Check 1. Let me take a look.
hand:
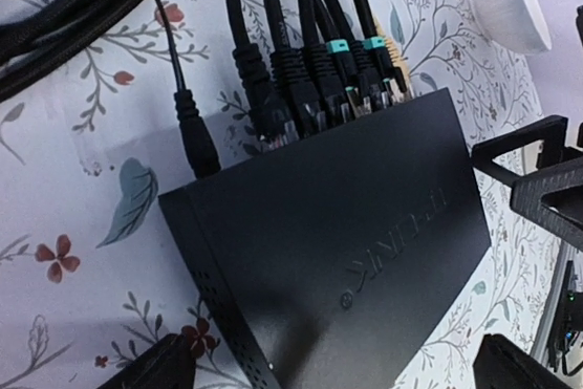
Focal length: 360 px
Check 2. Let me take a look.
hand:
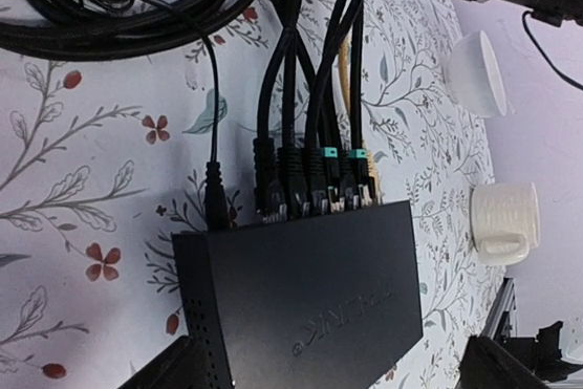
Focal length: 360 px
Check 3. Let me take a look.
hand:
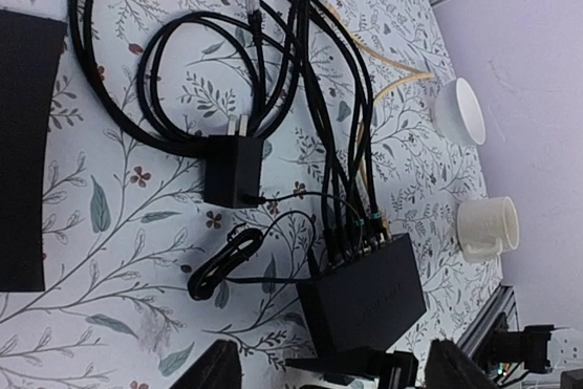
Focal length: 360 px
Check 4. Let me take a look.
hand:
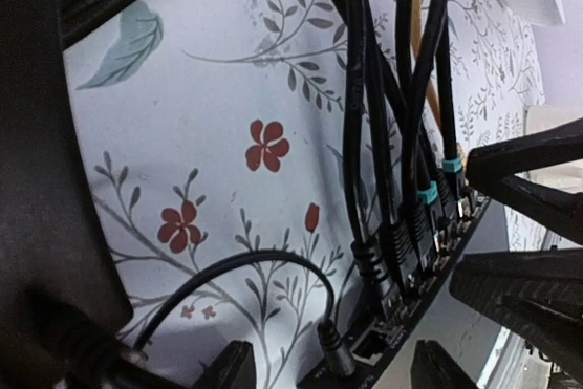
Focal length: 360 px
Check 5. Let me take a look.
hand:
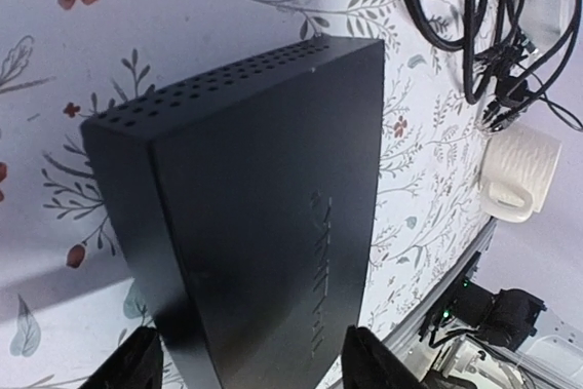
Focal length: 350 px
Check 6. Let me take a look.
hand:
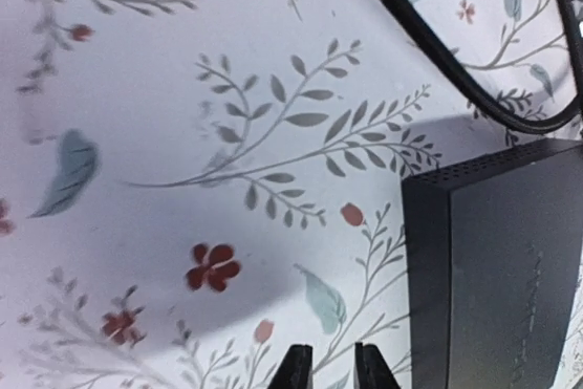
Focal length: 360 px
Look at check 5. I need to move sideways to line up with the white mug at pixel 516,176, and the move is 28.7 cm to the right.
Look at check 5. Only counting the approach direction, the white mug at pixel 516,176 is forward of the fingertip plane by 21.0 cm.
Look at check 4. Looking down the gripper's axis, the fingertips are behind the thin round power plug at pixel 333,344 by 0.7 cm.
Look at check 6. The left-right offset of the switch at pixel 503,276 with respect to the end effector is 6.4 cm to the right.
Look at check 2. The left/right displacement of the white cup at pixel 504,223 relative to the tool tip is 21.5 cm to the right.
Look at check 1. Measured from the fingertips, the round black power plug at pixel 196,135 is 7.5 cm away.
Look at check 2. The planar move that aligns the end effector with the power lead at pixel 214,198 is 4.5 cm to the left and 2.4 cm up.
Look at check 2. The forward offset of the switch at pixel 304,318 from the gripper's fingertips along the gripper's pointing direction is 4.1 cm.
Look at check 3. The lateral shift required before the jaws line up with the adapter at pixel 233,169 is 6.7 cm to the left.
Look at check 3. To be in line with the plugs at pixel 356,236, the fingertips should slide 2.1 cm to the right.
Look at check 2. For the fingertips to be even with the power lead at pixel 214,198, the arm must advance 5.2 cm.
